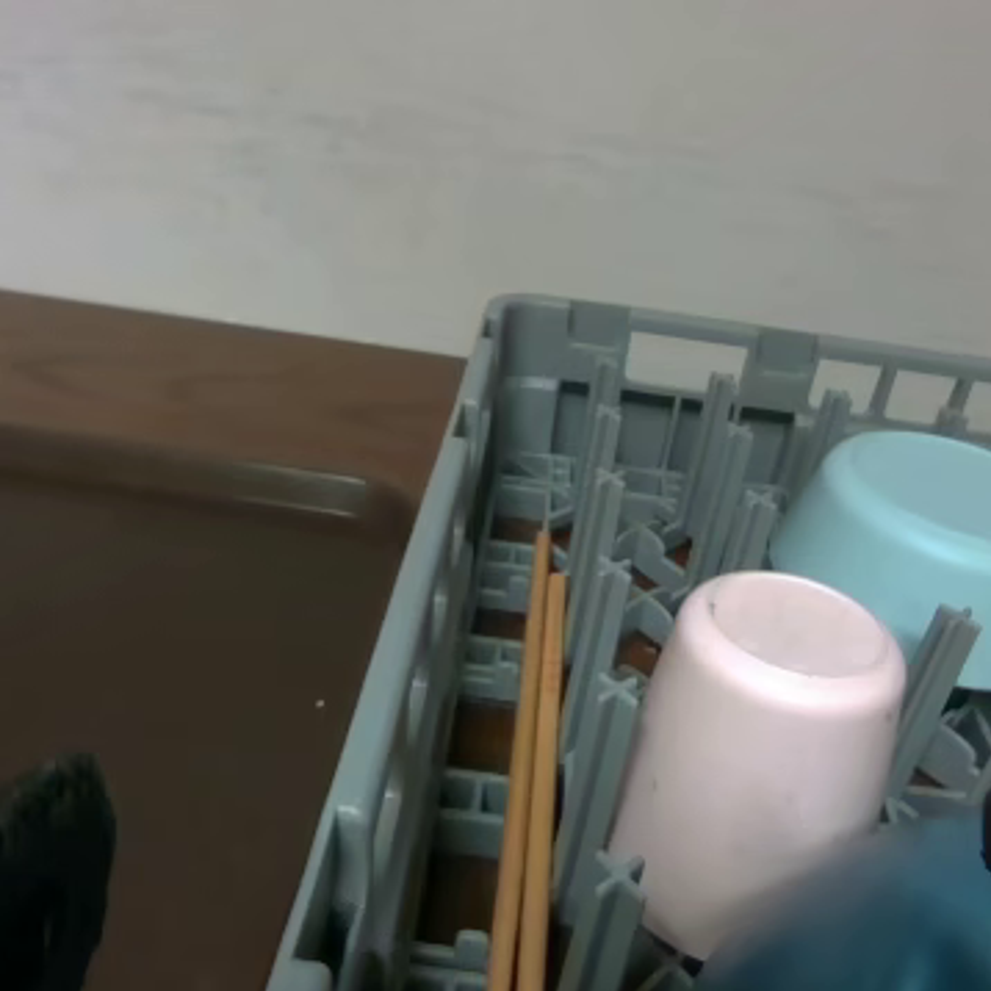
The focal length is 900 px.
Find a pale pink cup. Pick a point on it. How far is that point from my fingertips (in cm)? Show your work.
Where the fingertips would meet: at (532, 824), depth ≈ 9.5 cm
Pale pink cup: at (754, 784), depth ≈ 20.9 cm
Ahead = object depth − fingertip depth = 20.9 − 9.5 = 11.4 cm
Right of the fingertips ≈ 5.2 cm
Down from the fingertips ≈ 3.3 cm
Straight-line distance = √(ahead² + right² + down²) = √(11.4² + 5.2² + 3.3²) = 13.0 cm
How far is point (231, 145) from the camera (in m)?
0.568
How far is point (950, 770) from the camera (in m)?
0.302
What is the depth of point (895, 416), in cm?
45.7
